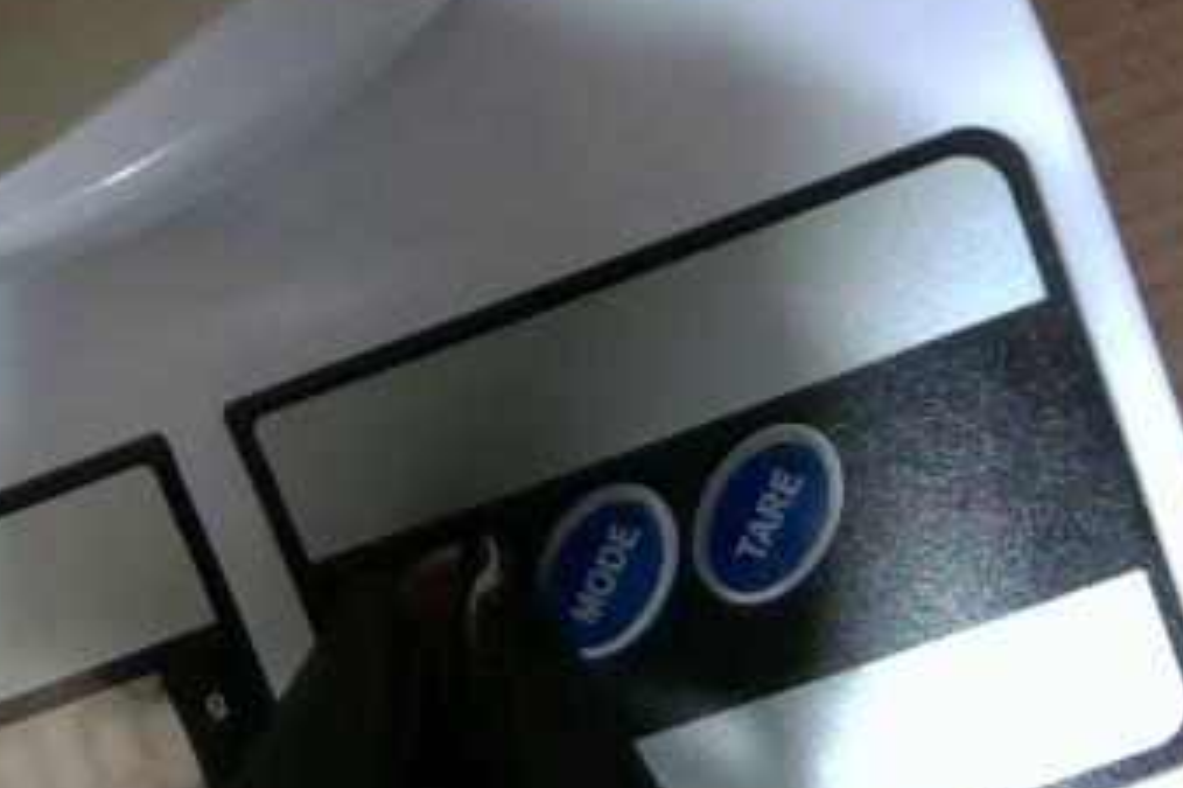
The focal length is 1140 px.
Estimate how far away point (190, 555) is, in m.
0.096
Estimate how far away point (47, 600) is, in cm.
9.6
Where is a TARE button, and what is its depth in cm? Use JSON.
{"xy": [771, 502], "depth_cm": 9.3}
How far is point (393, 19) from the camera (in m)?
0.094
